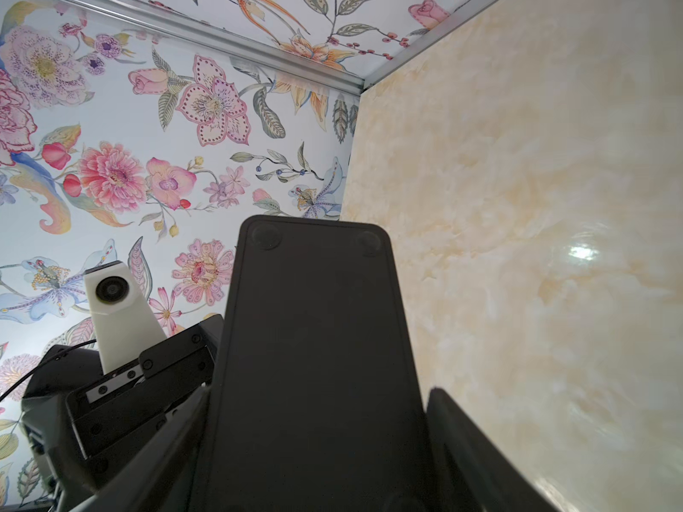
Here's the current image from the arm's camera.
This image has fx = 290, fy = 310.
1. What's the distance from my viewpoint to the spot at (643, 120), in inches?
7.4 inches.
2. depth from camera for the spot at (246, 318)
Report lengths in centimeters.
9.2 centimeters.
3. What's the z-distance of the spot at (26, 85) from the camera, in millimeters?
476 millimeters.
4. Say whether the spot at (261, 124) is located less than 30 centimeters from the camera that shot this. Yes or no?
No.
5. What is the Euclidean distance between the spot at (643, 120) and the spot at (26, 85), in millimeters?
845 millimeters.
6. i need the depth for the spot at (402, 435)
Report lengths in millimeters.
84 millimeters.
